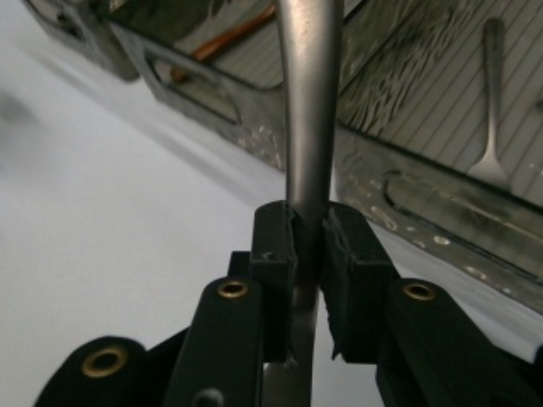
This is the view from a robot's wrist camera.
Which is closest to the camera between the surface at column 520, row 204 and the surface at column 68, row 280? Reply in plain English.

The closer one is the surface at column 520, row 204.

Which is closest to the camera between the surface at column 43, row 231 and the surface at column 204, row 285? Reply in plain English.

The closer one is the surface at column 204, row 285.

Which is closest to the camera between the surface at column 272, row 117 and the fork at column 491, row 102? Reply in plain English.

The closer one is the surface at column 272, row 117.

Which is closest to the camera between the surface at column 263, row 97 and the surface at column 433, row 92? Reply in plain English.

The closer one is the surface at column 263, row 97.

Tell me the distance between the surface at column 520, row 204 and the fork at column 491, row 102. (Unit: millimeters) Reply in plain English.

Close to 138 millimetres.

